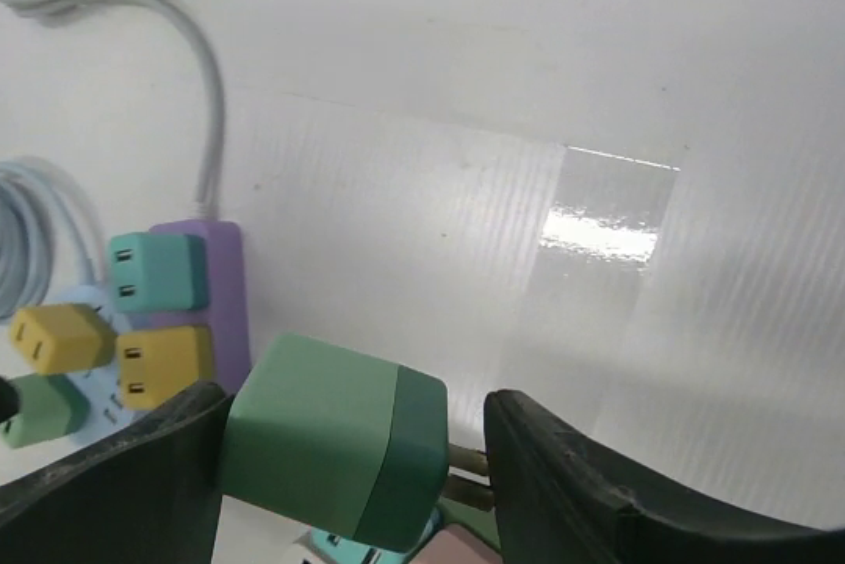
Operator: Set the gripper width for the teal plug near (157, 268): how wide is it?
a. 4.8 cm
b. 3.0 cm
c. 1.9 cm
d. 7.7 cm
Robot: a
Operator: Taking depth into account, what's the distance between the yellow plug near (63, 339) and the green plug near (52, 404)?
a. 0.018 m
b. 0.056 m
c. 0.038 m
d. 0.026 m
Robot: b
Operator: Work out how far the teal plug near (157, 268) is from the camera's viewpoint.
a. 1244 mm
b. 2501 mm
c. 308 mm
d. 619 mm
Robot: c
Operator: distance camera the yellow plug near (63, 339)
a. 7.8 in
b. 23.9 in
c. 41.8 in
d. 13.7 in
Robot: d
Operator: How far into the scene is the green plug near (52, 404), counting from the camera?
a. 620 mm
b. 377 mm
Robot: b
